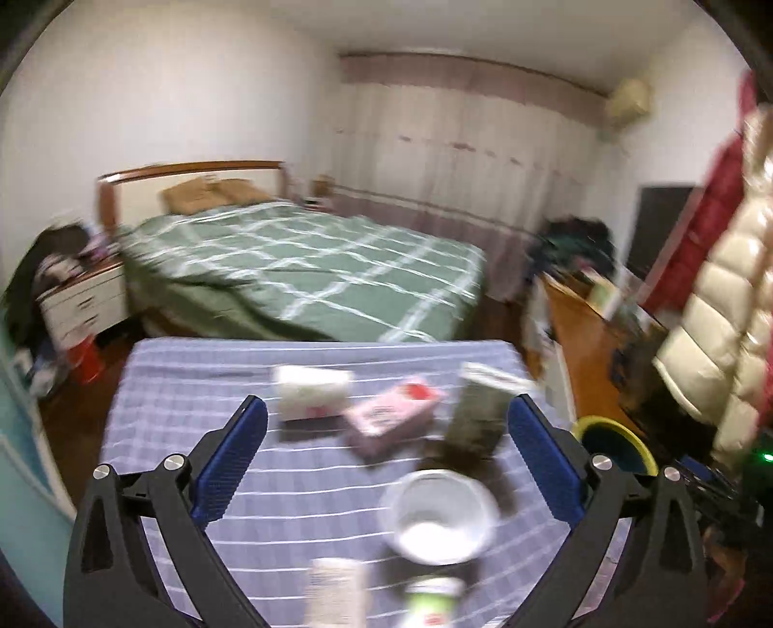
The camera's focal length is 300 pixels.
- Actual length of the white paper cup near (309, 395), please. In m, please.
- My estimate is 0.086 metres.
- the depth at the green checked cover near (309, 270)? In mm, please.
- Its depth is about 1253 millimetres.
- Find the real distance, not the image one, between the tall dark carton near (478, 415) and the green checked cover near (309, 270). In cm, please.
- Estimated: 109.2 centimetres.
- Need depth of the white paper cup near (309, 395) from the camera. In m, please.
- Close to 0.320 metres.
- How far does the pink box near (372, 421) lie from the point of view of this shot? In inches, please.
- It's about 12.4 inches away.
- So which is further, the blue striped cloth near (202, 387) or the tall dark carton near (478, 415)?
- I'd go with the blue striped cloth.
